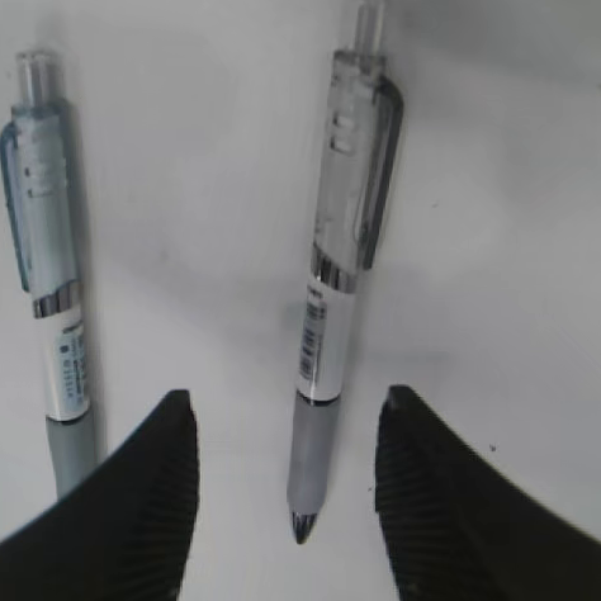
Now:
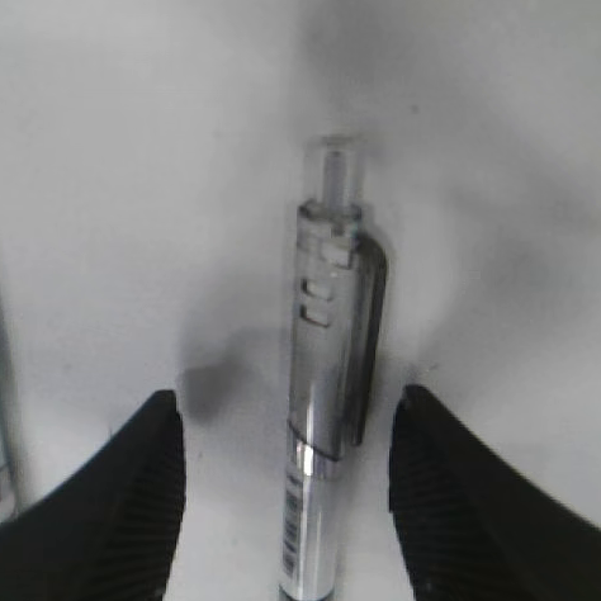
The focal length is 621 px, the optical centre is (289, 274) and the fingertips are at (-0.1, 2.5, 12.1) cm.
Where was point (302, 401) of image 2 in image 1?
[326, 222]
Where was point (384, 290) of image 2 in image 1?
[399, 133]
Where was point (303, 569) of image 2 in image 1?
[316, 371]
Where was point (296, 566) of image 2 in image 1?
[310, 368]
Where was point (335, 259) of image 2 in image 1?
[361, 96]
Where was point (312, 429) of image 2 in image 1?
[333, 246]
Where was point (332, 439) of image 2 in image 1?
[349, 256]
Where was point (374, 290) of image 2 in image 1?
[391, 128]
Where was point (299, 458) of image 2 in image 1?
[320, 272]
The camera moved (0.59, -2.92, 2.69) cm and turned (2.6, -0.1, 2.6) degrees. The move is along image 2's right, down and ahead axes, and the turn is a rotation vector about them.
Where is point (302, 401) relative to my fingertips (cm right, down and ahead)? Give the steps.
Match in image 1: (326, 222)
Lens distortion: small
With the camera's turn undone = (326, 222) rotated by (-2.6, 0.1, -2.6) degrees = (325, 249)
Disparity in y = 249 - 401 = -152 px
Pixels from centre = 249 - 274 = -25 px
Depth = (focal length * move down - pixels from centre * move ahead) / disparity = (621 * (-2.92) - (-25) * 2.69) / (-152) = (-1813.32 - (-67.25)) / (-152) = -1746.07 / (-152) = 11.5 cm
Right of the camera = (x - centre x) * depth / focal length = (302 - 289) * 11.5 / 621 = 0.2 cm
Down from the camera = (y - centre y) * depth / focal length = (401 - 274) * 11.5 / 621 = 2.4 cm
Offset = (right, down, depth) - fingertips = (0.2, 2.4, 11.5) - (-0.1, 2.5, 12.1) = (0.3, -0.1, -0.6) cm
Between the fingers? yes
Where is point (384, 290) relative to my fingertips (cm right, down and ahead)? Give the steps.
Match in image 1: (399, 133)
Lens distortion: small
With the camera's turn undone = (399, 133) rotated by (-2.6, 0.1, -2.6) degrees = (393, 157)
Disparity in y = 157 - 290 = -133 px
Pixels from centre = 157 - 274 = -117 px
Depth = (focal length * move down - pixels from centre * move ahead) / disparity = (621 * (-2.92) - (-117) * 2.69) / (-133) = (-1813.32 - (-314.73)) / (-133) = -1498.59 / (-133) = 11.3 cm
Right of the camera = (x - centre x) * depth / focal length = (384 - 289) * 11.3 / 621 = 1.7 cm
Down from the camera = (y - centre y) * depth / focal length = (290 - 274) * 11.3 / 621 = 0.3 cm
Offset = (right, down, depth) - fingertips = (1.7, 0.3, 11.3) - (-0.1, 2.5, 12.1) = (1.8, -2.2, -0.8) cm
Between the fingers? no
